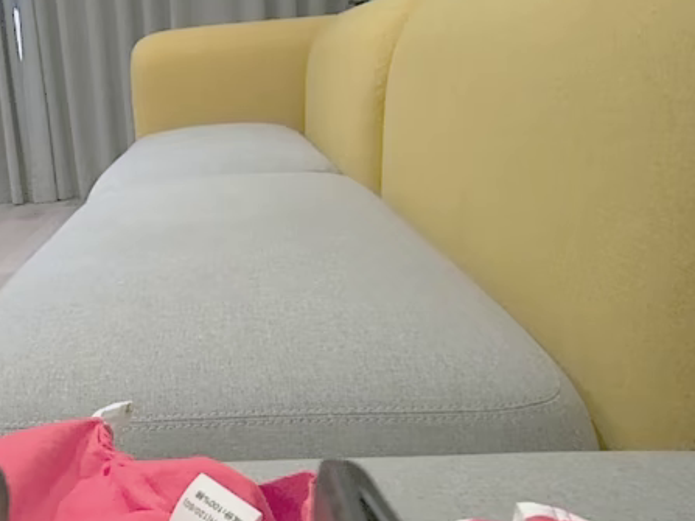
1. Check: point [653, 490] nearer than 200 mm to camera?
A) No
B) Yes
A) No
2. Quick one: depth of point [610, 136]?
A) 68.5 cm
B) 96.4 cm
A) 68.5 cm
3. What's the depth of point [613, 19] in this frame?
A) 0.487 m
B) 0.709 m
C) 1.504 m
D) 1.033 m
B) 0.709 m
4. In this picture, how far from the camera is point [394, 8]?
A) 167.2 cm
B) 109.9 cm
A) 167.2 cm
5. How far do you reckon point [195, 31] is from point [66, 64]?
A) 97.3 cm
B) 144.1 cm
A) 97.3 cm
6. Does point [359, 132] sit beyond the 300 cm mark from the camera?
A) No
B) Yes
A) No
